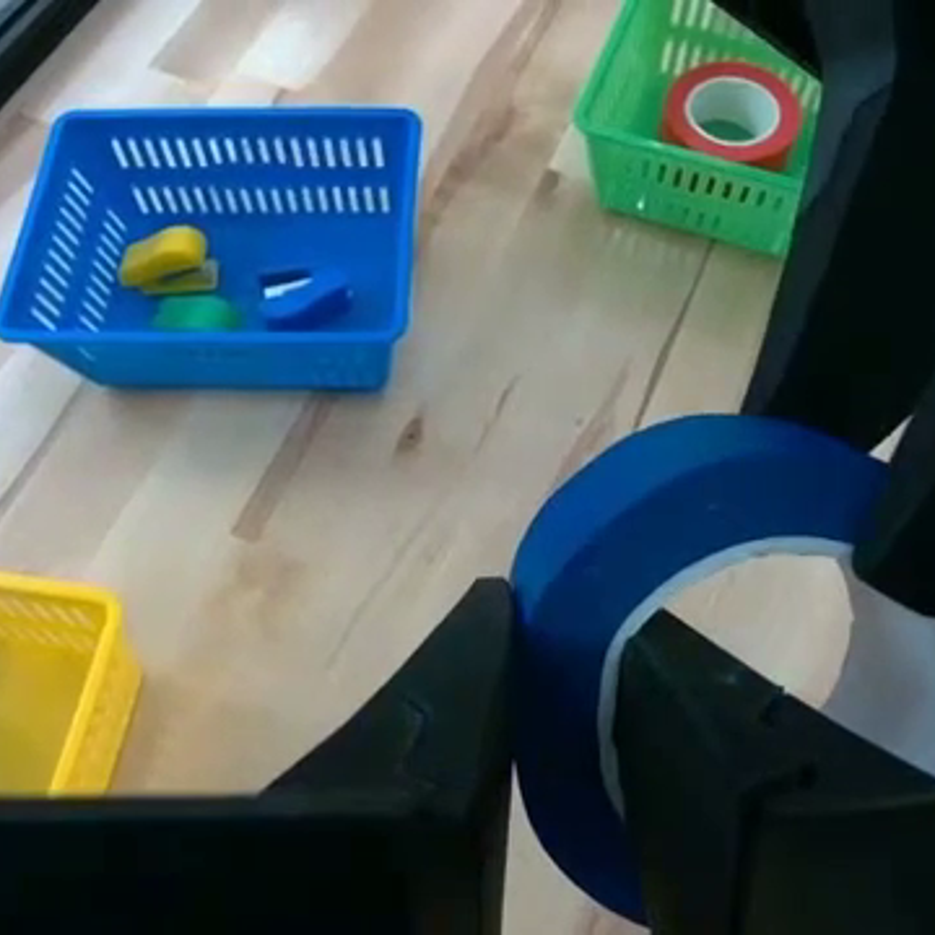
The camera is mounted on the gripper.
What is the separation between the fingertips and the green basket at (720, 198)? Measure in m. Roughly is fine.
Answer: 0.33 m.
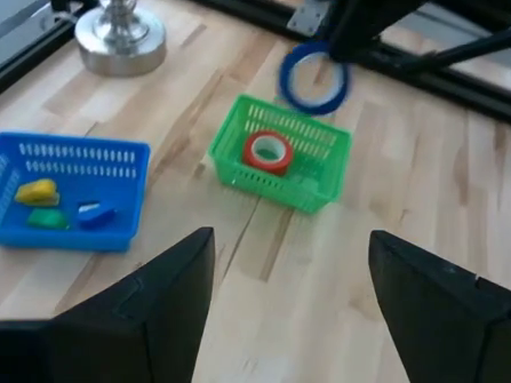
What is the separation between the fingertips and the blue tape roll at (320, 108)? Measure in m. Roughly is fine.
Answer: 0.24 m.
